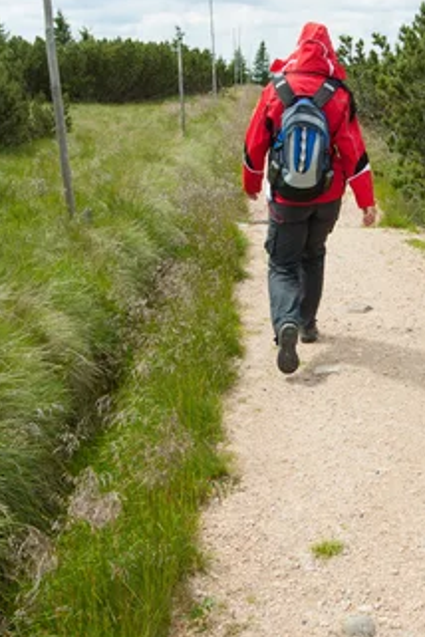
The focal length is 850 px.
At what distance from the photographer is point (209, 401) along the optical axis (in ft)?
16.8

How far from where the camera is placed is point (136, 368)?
19.1 feet

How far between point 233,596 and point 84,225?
5702 millimetres

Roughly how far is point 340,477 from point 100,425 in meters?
1.78

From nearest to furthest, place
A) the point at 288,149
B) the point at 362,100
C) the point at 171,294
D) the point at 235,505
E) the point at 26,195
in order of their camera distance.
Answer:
1. the point at 235,505
2. the point at 288,149
3. the point at 171,294
4. the point at 26,195
5. the point at 362,100

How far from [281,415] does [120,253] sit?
337cm

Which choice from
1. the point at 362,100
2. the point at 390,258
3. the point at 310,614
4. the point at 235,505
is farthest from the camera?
the point at 362,100

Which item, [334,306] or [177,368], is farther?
[334,306]

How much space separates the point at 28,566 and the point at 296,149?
2697 millimetres

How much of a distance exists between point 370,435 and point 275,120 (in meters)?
2.00

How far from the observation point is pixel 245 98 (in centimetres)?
4734

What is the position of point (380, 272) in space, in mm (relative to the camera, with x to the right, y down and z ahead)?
(1651, -446, 8250)

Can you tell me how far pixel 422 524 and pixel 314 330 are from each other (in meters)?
2.54

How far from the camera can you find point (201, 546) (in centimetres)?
386

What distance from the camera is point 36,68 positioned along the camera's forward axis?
30.5 meters

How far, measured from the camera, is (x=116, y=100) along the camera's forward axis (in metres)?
44.7

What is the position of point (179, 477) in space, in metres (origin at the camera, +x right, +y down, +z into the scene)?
(-0.15, 0.75, 4.23)

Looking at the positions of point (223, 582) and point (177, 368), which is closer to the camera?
point (223, 582)

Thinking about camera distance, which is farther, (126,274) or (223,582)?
(126,274)

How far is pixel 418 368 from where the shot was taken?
5.66 m

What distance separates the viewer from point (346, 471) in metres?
4.36

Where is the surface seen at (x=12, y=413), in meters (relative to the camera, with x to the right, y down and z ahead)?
(-1.05, 0.49, 4.72)

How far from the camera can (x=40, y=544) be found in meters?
3.68
